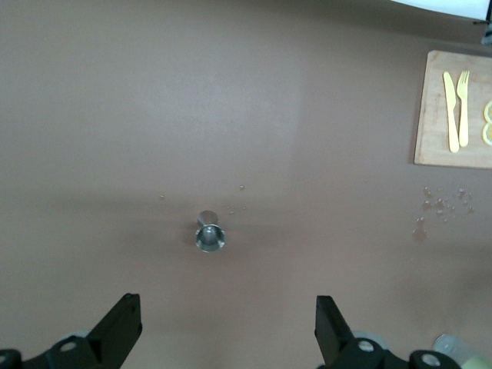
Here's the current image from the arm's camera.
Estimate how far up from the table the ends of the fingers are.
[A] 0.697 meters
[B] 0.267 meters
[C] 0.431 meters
C
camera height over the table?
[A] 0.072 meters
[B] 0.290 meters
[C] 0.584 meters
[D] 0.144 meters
C
